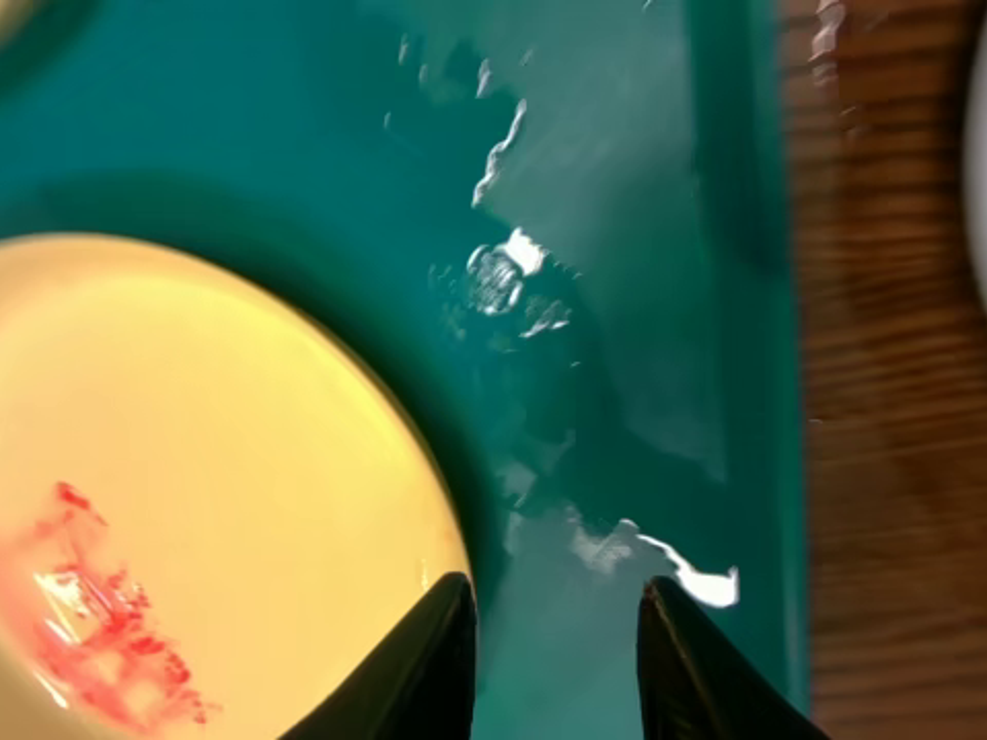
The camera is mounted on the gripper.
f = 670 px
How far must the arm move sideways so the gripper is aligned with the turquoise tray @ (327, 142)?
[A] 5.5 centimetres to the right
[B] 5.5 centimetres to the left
[B]
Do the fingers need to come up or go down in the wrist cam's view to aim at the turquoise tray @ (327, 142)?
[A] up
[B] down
[A]
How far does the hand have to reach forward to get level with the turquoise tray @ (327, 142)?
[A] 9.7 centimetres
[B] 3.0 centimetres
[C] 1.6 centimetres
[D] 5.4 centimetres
[A]
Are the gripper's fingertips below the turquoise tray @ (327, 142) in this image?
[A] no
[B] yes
[B]
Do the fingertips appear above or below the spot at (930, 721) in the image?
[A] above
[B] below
[A]
